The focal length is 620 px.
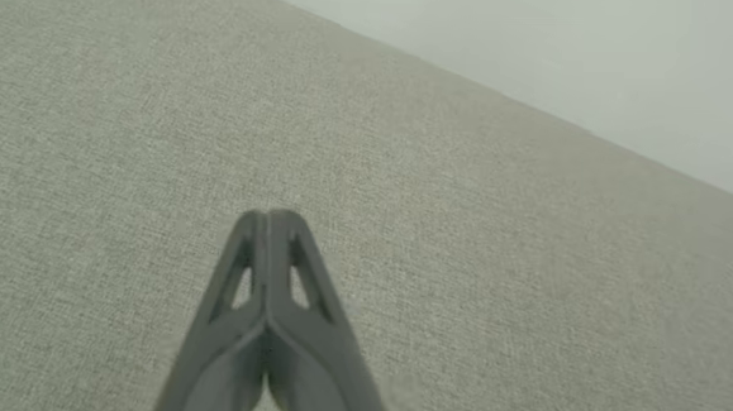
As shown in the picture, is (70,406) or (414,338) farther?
(414,338)

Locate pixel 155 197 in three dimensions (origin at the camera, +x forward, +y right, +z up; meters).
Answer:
(0.234, -0.083, 0.003)

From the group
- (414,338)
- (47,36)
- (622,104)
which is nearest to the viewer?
(414,338)

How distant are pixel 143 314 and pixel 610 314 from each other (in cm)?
21.4

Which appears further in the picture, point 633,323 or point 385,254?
point 633,323

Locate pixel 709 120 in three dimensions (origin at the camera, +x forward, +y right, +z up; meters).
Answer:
(0.694, 0.350, 0.089)

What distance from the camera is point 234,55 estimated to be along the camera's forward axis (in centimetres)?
33.7

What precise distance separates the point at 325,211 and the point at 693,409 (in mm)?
176

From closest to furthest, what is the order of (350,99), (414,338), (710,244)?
(414,338)
(350,99)
(710,244)

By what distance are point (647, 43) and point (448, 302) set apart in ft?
1.606

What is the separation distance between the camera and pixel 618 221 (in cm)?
38.1

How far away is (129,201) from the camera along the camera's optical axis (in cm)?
22.8

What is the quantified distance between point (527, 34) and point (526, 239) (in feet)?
1.236

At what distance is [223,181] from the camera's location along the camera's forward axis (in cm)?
25.6

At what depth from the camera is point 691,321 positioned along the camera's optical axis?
0.336 meters

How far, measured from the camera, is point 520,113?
46.2 centimetres

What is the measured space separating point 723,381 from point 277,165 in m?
0.226

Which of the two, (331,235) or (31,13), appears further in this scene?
(31,13)

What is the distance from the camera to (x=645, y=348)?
11.84 inches

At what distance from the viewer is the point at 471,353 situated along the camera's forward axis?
0.251 metres

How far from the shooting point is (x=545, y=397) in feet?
0.835

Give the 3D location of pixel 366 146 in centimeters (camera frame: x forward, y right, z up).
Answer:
(32.1, -0.1, 3.1)

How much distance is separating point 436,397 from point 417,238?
7.6 centimetres
